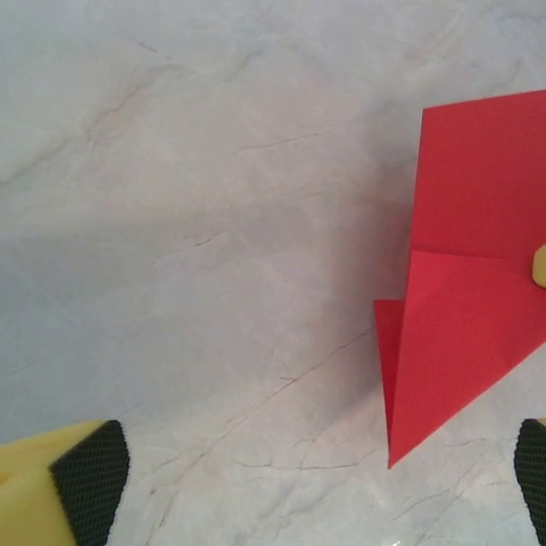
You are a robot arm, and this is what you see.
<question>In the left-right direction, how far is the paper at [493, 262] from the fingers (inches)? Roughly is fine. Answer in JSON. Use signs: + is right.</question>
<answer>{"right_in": 3}</answer>
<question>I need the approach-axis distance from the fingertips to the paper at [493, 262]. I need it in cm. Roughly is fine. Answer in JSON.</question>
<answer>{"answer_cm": 11}</answer>
